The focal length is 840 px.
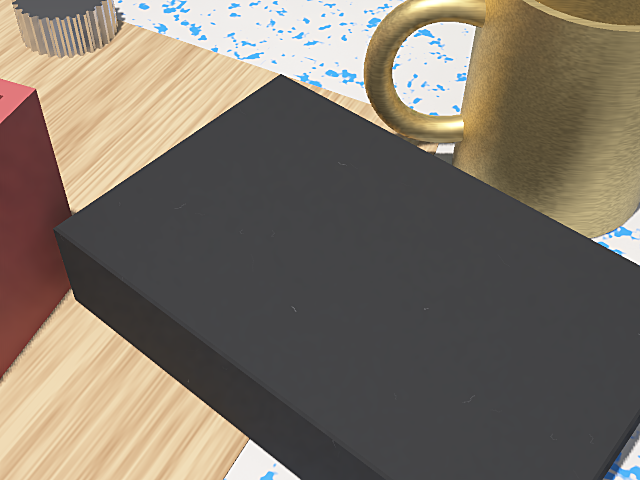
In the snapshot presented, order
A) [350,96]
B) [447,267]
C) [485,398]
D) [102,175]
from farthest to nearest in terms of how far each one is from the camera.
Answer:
[350,96] → [102,175] → [447,267] → [485,398]

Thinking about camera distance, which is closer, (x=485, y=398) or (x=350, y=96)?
(x=485, y=398)

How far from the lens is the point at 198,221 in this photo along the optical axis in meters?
0.25

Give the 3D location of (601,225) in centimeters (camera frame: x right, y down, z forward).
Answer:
(9.9, -0.5, 29.6)

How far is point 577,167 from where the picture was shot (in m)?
0.27

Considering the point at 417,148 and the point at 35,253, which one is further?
the point at 417,148

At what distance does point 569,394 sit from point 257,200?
107 millimetres

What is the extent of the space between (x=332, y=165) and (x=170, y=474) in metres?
0.11

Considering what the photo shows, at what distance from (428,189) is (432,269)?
0.03 m

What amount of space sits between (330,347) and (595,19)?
169 millimetres

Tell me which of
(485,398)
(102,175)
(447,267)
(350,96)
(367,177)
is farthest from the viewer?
(350,96)

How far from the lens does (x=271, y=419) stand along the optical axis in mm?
223

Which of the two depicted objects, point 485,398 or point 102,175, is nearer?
point 485,398

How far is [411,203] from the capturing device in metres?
0.26

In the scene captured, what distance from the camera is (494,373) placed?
0.22 metres

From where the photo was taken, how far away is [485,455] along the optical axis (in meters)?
0.20

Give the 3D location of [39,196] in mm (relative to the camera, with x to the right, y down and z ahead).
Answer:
(-82, -13, 247)

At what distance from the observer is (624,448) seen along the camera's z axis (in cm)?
24.4

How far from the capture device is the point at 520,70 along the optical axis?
0.848 ft

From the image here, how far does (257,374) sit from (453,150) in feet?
0.49

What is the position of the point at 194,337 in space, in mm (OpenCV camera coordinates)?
(-34, 26, 226)

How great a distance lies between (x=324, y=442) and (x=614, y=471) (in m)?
0.09

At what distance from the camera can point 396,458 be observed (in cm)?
20.1
